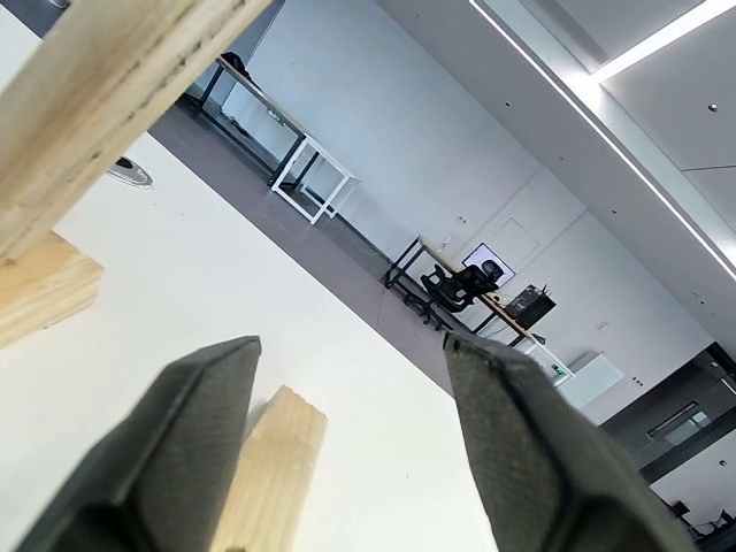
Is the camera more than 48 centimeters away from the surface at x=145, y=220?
No.
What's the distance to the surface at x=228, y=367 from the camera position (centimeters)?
7.9
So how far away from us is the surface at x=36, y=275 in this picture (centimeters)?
15.4
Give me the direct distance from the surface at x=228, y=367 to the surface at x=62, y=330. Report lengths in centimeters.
15.0
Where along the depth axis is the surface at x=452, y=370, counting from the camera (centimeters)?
9.5
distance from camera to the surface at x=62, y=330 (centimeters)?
17.2
